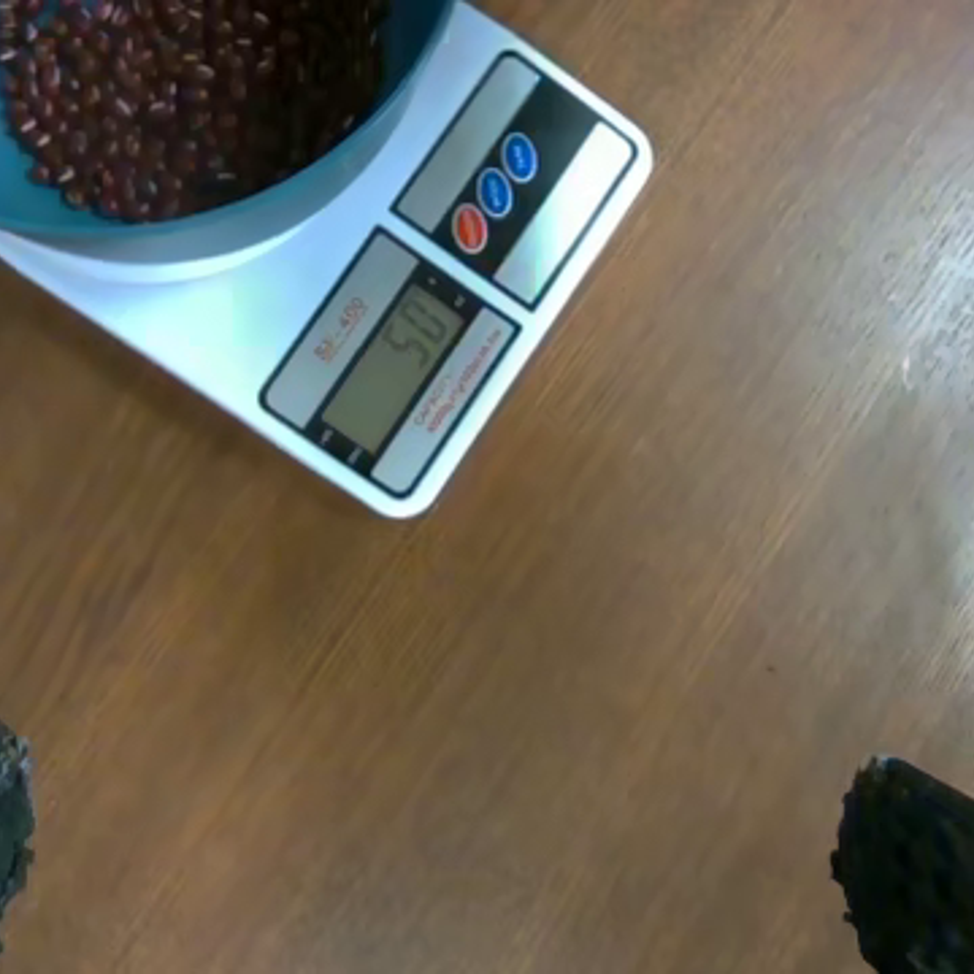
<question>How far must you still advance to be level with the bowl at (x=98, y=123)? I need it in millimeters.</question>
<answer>It's 202 millimeters.</answer>
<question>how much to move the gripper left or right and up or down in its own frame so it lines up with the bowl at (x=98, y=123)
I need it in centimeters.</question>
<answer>The gripper should go 10.2 centimeters left and 5.6 centimeters up.</answer>
